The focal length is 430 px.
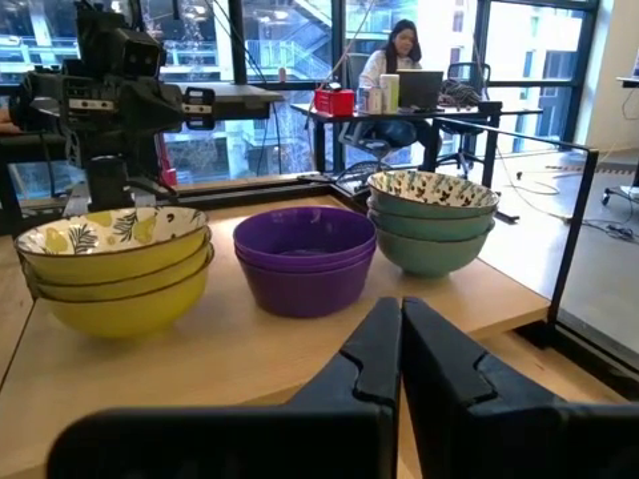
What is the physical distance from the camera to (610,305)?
6.028 feet

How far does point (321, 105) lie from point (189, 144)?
1372 millimetres

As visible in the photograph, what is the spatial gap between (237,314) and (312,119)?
225.0cm

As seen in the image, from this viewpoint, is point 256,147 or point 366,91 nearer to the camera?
point 366,91

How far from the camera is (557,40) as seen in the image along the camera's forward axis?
367.8 centimetres

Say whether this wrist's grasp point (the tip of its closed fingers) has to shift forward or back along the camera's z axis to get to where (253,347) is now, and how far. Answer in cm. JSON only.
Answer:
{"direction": "forward", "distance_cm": 20.3}

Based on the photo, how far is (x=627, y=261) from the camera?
222.9cm

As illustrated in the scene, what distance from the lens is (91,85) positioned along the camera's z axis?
0.53 m

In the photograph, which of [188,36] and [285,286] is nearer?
[285,286]

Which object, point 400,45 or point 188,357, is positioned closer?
point 188,357

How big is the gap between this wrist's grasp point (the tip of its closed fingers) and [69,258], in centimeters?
23.2

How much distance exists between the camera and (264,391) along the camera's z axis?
26.8cm

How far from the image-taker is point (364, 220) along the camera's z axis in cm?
37.5

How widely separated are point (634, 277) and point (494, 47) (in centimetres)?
244.0

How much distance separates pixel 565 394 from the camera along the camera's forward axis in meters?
0.29

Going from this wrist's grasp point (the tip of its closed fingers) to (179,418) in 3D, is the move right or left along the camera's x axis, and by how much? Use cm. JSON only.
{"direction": "left", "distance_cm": 3.3}

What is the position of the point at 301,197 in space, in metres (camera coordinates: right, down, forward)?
(-0.030, -0.076, 0.793)

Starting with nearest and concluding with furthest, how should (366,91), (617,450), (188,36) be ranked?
(617,450) < (366,91) < (188,36)

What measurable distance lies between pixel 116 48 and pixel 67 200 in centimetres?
29.9

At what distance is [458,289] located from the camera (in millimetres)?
377

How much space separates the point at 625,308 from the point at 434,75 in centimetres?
166.9

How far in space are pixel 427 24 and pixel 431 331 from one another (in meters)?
3.92

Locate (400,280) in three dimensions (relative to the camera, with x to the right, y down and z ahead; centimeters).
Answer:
(7.6, 3.8, 39.6)

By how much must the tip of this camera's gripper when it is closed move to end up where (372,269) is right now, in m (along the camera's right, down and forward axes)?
(0.030, 0.010, 0.309)

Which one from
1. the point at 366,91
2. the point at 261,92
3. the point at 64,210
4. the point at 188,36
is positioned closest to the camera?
the point at 64,210

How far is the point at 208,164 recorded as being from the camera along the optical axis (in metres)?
3.46

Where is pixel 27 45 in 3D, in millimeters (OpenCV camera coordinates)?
(-1916, -1278, 3026)
